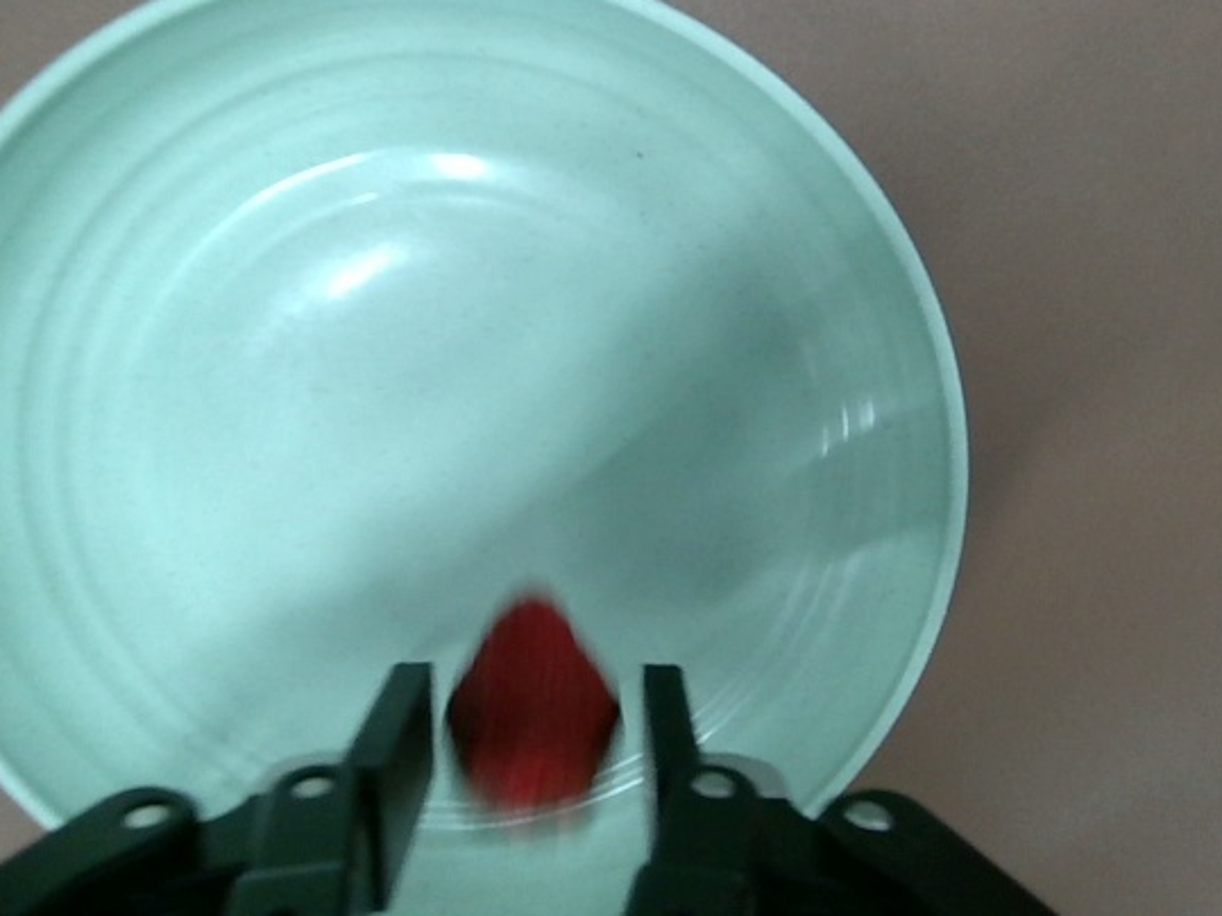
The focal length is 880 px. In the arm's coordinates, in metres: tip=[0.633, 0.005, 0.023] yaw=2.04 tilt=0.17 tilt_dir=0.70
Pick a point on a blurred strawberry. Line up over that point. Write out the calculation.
Blurred strawberry: pixel (533, 710)
Where the gripper would land: (534, 713)
Gap right in the image: about 0.000 m
Gap up in the image: about 0.009 m
Image right, in the arm's axes = (cos(yaw), sin(yaw)) = (cos(2.04), sin(2.04)) = (-0.452, 0.892)
Image up, in the arm's axes = (-sin(yaw), cos(yaw)) = (-0.892, -0.452)
Move = gap right * image right + gap up * image up = 0.000 * (-0.452, 0.892) + 0.009 * (-0.892, -0.452) = (-0.008, -0.004) m
New position = tip + move = (0.633, 0.005) + (-0.008, -0.004) = (0.625, 0.001) m
Length of the move = sqrt((-0.008)^2 + (-0.004)^2) = 0.009 m
Lined up before moving (within 0.02 m)? 0.009 < 0.02, so yes
